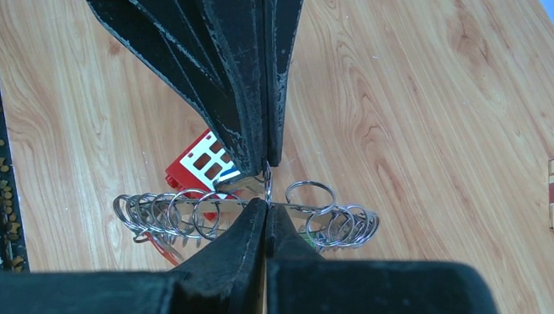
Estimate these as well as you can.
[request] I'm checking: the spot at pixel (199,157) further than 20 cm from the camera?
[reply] Yep
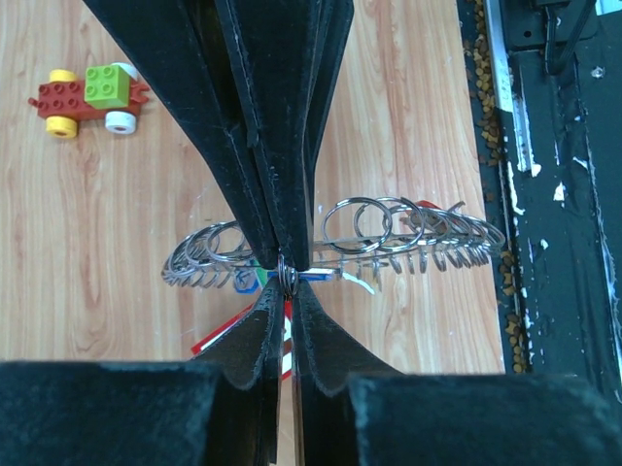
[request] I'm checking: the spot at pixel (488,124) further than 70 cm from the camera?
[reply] Nope
